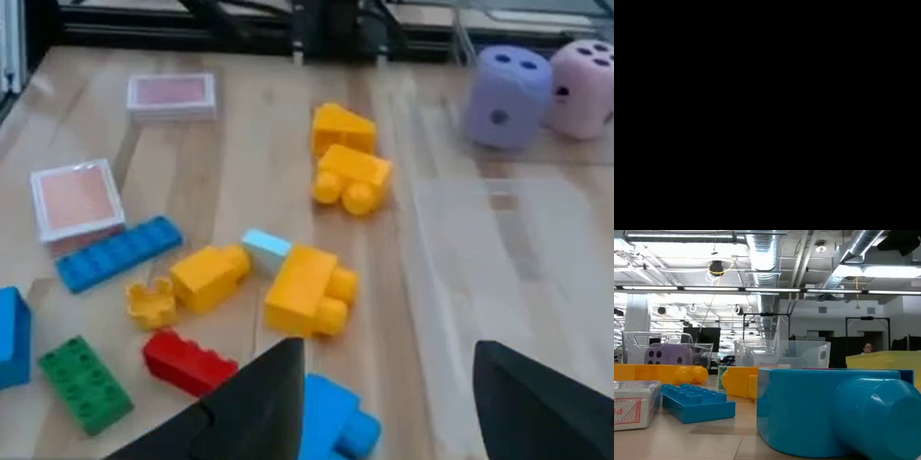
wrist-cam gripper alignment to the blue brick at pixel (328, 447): 1.9 cm left / 15.4 cm down
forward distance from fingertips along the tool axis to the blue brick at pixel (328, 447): 16.1 cm
